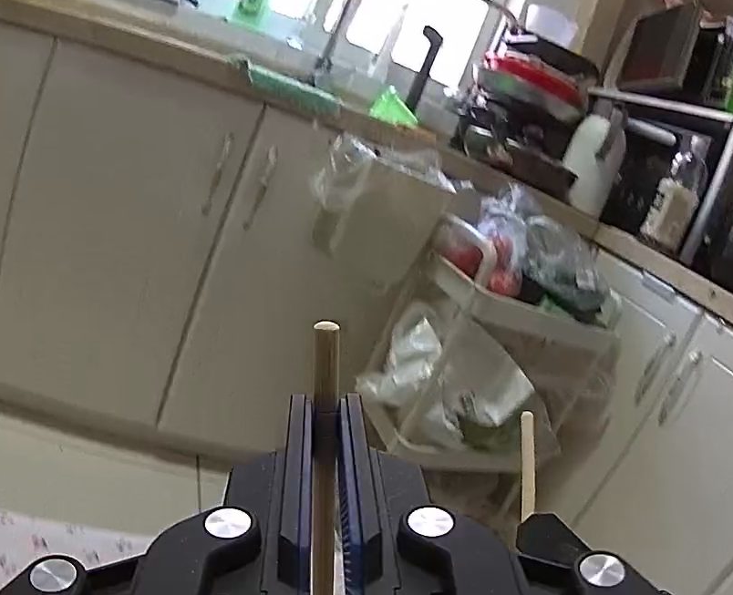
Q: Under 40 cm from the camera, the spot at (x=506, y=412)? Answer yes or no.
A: No.
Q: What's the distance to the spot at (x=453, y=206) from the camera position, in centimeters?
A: Approximately 102.3 cm.
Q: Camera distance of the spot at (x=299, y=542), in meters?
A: Approximately 0.075 m.
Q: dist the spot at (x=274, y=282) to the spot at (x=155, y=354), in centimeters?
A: Approximately 27.0 cm.
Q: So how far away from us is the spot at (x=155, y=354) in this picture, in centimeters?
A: Approximately 100.4 cm.
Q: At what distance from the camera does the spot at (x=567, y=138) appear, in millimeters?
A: Approximately 1284 mm.
